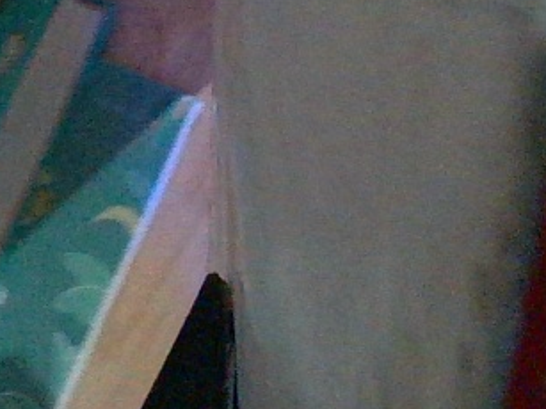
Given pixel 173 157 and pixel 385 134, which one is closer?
pixel 385 134

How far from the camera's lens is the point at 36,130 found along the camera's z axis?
29.3 cm

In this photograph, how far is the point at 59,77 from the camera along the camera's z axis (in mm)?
291

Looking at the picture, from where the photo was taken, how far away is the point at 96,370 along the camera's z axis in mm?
289

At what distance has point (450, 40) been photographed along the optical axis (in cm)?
6.1

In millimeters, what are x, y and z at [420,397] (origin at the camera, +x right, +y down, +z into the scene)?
(13, 17, 67)

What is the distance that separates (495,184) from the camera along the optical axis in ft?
0.20

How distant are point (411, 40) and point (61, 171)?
0.850ft

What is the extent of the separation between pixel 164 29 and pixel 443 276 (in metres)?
0.25

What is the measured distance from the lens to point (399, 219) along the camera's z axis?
2.62 inches

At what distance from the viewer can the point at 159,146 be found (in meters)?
0.28

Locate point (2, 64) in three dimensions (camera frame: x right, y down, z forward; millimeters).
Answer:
(-110, -57, 275)

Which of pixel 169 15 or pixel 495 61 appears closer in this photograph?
pixel 495 61

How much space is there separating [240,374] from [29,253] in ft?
0.80

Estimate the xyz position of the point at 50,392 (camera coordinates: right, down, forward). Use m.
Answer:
(-0.092, 0.077, 0.290)

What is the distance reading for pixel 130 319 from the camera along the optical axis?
28.6 cm

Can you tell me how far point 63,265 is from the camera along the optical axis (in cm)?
29.5

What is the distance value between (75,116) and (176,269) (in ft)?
0.27

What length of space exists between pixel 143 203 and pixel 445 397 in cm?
23.0

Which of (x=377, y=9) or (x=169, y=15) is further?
(x=169, y=15)
